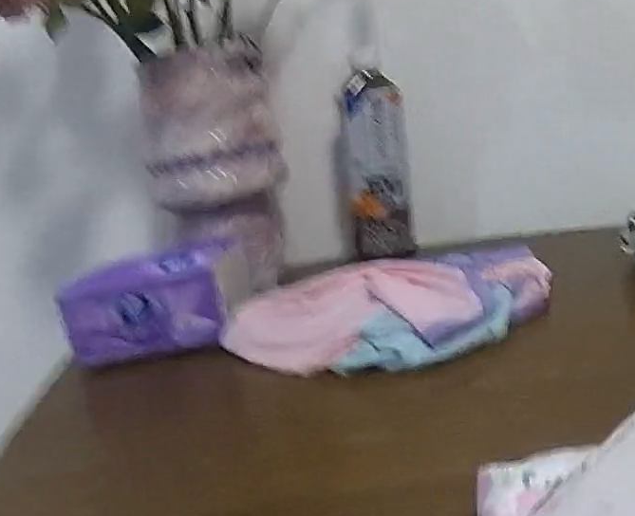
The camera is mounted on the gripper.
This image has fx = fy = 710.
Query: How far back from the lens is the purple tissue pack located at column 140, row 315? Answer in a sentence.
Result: The purple tissue pack located at column 140, row 315 appears at a camera distance of 54.0 cm.
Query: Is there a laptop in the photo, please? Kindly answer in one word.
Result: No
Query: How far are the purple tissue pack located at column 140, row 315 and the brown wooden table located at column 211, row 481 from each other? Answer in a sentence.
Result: Going straight from the purple tissue pack located at column 140, row 315 to the brown wooden table located at column 211, row 481 covers 20.9 cm.
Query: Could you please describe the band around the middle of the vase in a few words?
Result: A darker, rope-like ridge
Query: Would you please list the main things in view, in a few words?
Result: Vase with stems, bottle, purple pack, pastel cloth, table
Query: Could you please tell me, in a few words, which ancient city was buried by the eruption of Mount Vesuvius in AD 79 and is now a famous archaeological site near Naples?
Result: Pompeii
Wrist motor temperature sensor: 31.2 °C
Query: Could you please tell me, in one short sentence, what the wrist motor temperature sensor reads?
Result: The wrist motor temperature sensor reads 31.2 °C.
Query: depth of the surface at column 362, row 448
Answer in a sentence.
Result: The distance from the camera to the surface at column 362, row 448 comes out to 36.4 cm.
